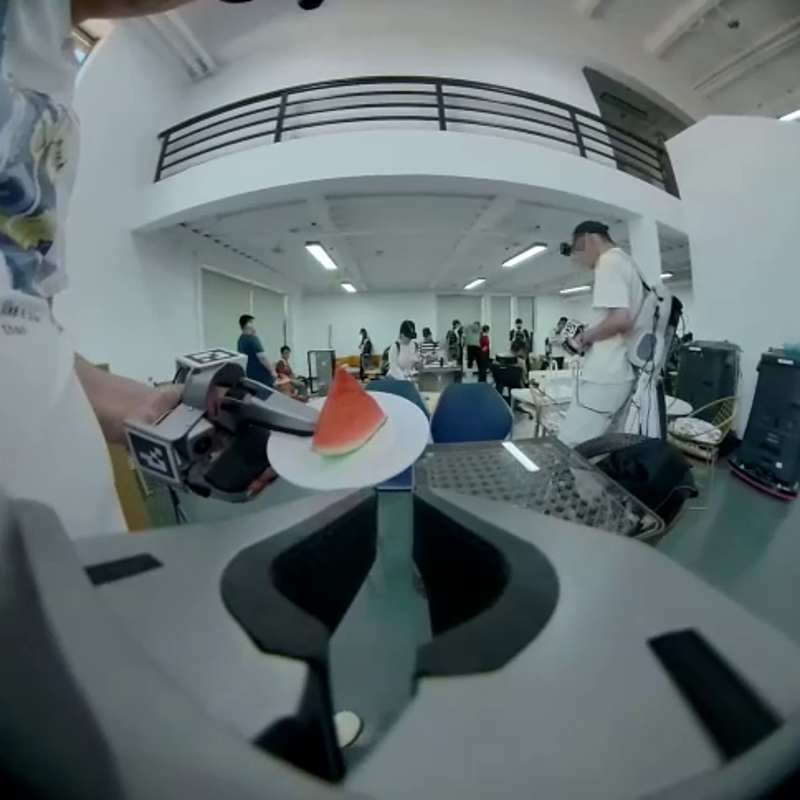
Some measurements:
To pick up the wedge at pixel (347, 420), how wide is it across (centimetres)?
I'd estimate 5.4 centimetres.

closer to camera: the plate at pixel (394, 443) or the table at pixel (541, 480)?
Closer: the plate

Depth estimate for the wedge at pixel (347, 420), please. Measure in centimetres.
21.7 centimetres or so.

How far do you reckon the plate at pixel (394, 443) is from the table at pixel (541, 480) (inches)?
Somewhere around 29.6 inches.

